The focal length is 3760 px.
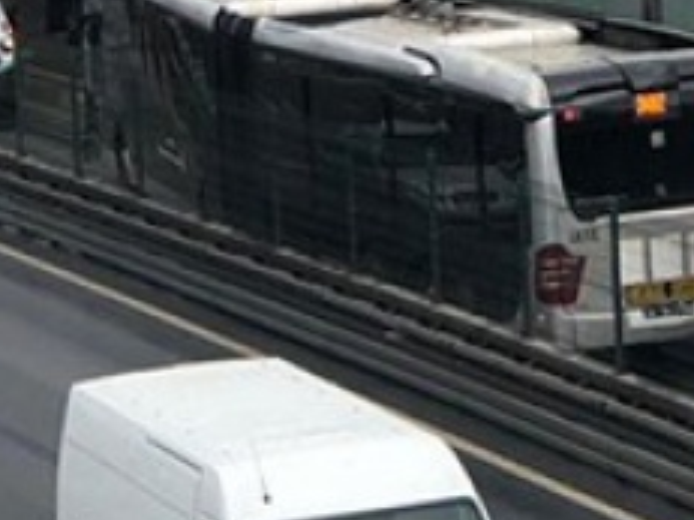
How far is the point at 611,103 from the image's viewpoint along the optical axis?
1171 inches

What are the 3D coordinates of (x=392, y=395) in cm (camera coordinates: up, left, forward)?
(-112, -37, 3109)

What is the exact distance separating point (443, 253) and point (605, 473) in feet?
12.3

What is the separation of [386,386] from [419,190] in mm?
1662

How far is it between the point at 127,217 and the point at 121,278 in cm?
67

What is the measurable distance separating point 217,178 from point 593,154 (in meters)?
7.24

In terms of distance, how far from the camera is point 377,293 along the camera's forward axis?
105ft

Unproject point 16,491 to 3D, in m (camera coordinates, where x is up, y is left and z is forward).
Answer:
(-1.75, 2.50, 28.64)

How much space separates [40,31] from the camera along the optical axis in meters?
52.3

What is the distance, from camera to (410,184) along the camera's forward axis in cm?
3170

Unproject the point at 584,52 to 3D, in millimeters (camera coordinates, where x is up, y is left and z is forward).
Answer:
(1736, -1986, 31403)

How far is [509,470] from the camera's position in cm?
2837

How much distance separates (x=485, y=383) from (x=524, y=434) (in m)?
0.93

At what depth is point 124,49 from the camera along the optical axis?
1537 inches

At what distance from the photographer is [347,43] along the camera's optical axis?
33.1 meters

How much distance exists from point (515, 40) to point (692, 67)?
2312mm

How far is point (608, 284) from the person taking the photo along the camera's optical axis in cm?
2892

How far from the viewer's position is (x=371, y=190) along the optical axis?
32405 mm
